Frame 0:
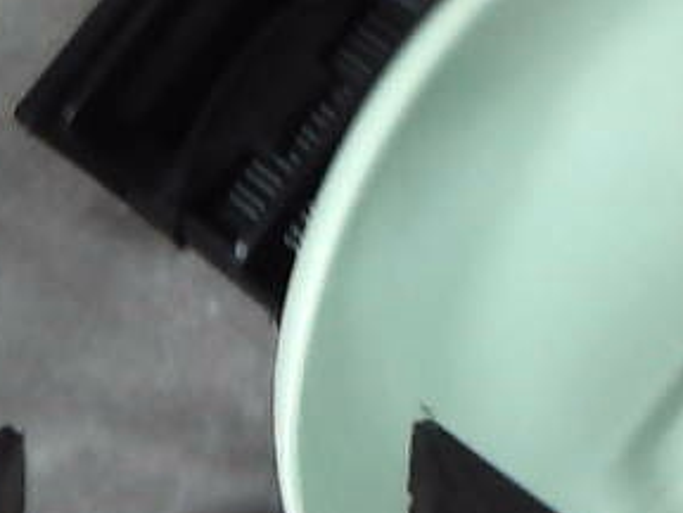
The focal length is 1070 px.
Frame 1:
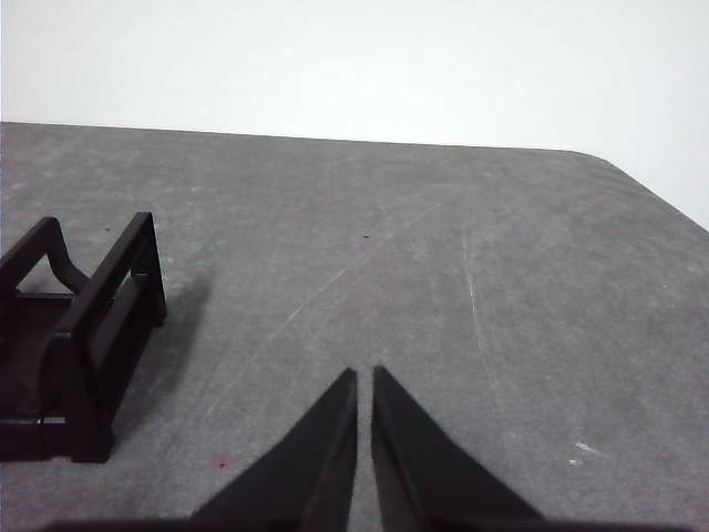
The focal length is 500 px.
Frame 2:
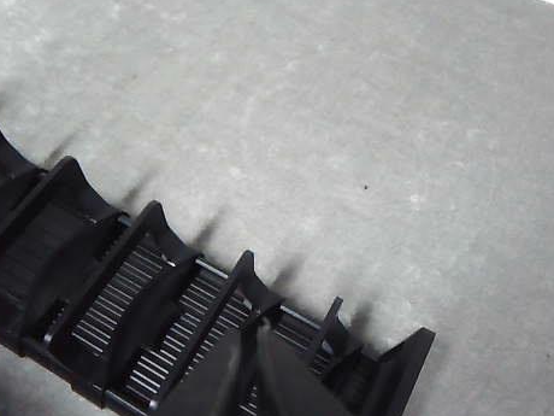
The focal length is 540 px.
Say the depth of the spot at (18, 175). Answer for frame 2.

Somewhere near 0.381m.

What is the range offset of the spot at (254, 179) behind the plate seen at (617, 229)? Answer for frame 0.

Looks like 0.075m.

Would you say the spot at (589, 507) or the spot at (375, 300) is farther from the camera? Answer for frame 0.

Probably the spot at (589, 507).

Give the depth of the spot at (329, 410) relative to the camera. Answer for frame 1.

It's 0.097m away.

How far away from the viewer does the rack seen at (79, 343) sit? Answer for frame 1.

0.211m.

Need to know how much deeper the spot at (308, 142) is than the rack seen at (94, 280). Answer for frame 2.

Roughly 0.148m farther from the camera.

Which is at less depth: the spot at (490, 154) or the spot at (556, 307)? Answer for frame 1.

The spot at (556, 307), by the look of it.

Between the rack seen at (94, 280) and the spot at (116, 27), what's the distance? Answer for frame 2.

Somewhere around 0.291m.

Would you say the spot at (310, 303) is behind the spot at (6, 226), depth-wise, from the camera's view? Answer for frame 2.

yep

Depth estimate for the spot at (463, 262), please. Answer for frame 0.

That's 0.242m.

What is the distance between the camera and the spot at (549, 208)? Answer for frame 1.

It's about 0.550m away.

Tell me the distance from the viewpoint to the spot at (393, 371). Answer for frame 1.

It's roughly 0.311m from the lens.

